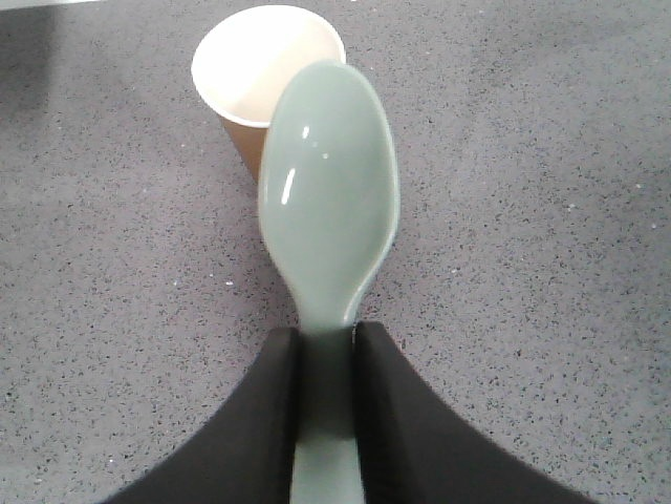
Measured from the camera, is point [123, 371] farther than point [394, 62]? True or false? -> false
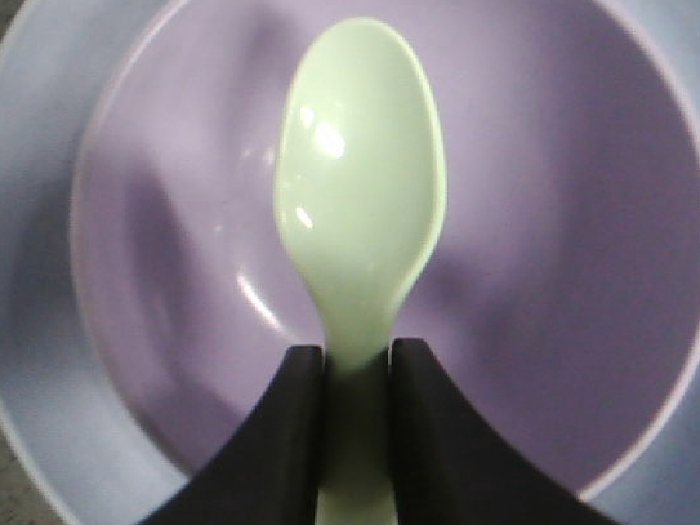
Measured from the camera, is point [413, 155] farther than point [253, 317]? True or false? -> false
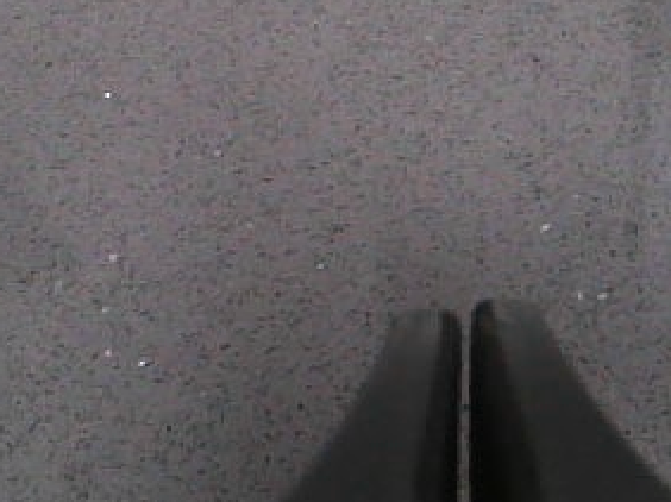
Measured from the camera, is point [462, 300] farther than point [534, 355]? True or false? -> true
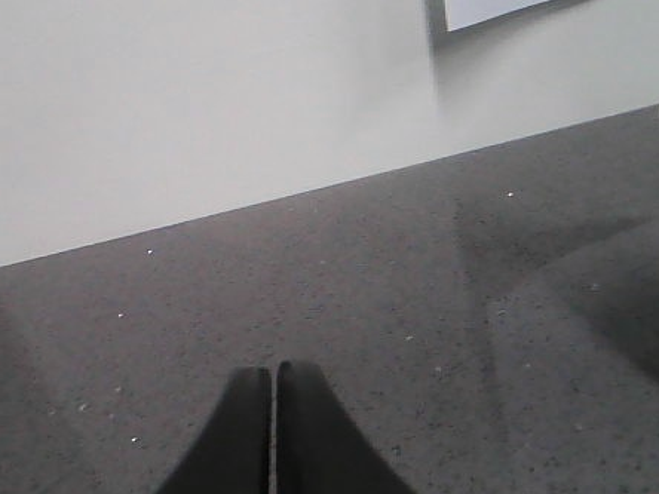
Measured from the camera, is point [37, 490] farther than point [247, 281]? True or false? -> false
